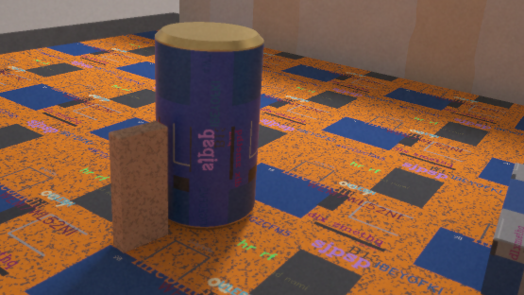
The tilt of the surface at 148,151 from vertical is 0 deg.
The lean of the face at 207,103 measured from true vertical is 0 deg.
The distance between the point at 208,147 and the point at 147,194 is 1.7 inches.
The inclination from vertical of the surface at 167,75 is 0 deg.
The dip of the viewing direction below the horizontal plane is 24 deg.
